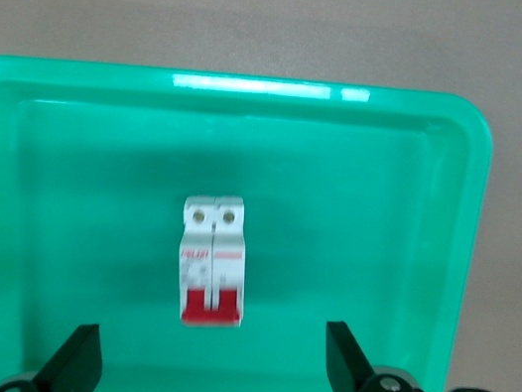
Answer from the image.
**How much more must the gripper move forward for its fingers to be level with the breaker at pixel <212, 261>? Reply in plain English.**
Measured along the approach axis, the fingertips are short of the breaker at pixel <212, 261> by 49 mm.

